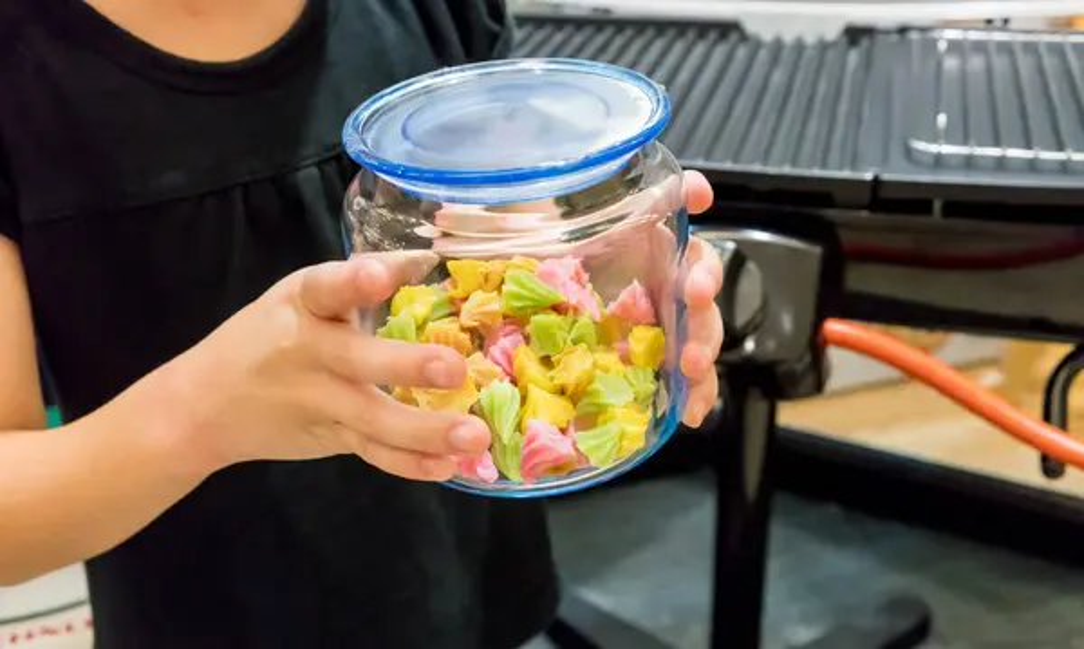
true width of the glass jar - 4.1in
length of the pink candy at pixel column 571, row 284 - 0.9in
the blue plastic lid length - 4.1in
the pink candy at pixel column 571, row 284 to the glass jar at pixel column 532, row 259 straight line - 0.6in
